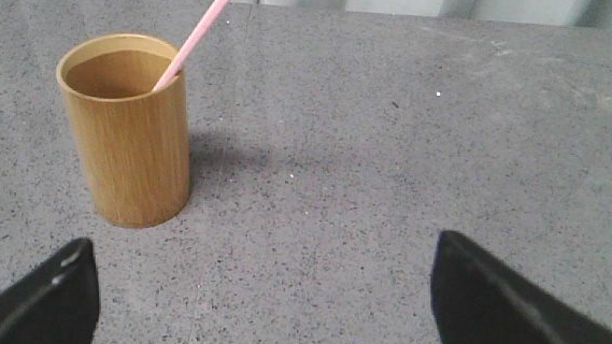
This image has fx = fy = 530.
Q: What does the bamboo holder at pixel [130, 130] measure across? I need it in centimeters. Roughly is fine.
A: ~8 centimeters
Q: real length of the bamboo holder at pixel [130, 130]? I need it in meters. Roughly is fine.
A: ~0.15 meters
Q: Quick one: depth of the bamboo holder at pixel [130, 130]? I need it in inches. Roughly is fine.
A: ~14 inches
